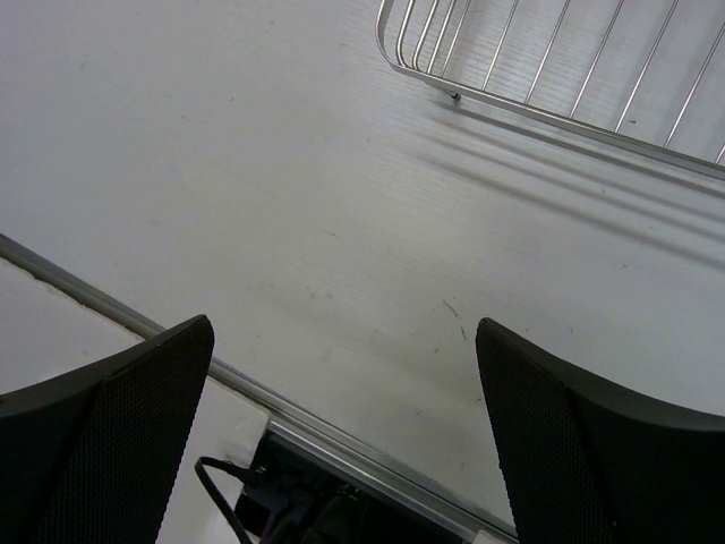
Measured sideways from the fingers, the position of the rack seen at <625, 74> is 18.1 cm to the right.
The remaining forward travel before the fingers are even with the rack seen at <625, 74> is 21.2 cm.
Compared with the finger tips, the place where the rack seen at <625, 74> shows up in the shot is higher.
